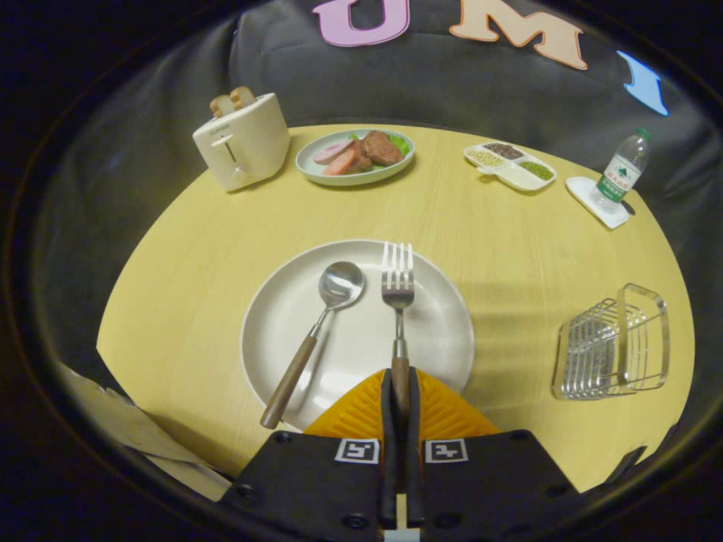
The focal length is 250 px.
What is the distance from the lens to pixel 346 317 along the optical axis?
0.813 feet

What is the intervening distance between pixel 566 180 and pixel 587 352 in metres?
0.412

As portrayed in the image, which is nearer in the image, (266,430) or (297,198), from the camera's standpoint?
(266,430)

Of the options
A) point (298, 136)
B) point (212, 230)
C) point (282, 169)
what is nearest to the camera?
point (212, 230)

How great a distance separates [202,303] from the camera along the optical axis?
291mm

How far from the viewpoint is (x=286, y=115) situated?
63.7 cm

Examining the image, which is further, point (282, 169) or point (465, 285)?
point (282, 169)

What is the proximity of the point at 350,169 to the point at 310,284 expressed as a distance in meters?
0.232

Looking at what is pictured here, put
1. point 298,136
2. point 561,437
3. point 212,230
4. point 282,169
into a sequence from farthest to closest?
point 298,136
point 282,169
point 212,230
point 561,437

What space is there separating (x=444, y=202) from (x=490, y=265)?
13.2cm

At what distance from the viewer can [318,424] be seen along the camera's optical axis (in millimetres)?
82

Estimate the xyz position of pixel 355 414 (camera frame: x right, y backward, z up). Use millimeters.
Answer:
(-5, -90, -71)

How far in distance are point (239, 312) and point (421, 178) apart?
1.151ft

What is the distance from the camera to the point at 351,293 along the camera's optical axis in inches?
10.03

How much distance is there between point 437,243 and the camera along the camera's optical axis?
29.6cm

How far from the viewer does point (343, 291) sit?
25.6cm

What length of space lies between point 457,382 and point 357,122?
76.6 centimetres

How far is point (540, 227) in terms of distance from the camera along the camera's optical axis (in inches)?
11.34

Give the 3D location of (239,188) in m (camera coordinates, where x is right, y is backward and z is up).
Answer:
(-0.258, -0.438, 0.192)

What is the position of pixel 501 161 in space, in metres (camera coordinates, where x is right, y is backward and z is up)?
(0.254, -0.372, 0.247)

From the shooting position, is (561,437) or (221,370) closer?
(561,437)

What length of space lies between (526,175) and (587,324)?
1.066ft

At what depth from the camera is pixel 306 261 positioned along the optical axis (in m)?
0.267
